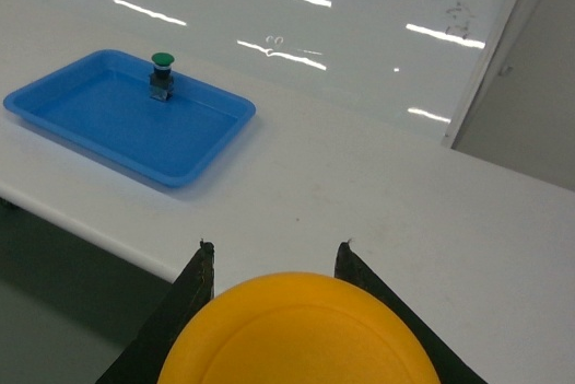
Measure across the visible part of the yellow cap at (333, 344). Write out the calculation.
Real size ≈ 3.7 cm
Edges: (175, 344), (419, 344)
Size in pixels = 419 − 175 = 244 px
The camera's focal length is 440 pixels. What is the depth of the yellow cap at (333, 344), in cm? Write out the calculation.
Depth = focal length × real size ÷ size in pixels = 440 × 3.7 ÷ 244 = 6.7 cm
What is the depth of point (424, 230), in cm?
60.5
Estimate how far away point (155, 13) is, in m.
0.931
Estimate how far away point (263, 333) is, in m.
0.067
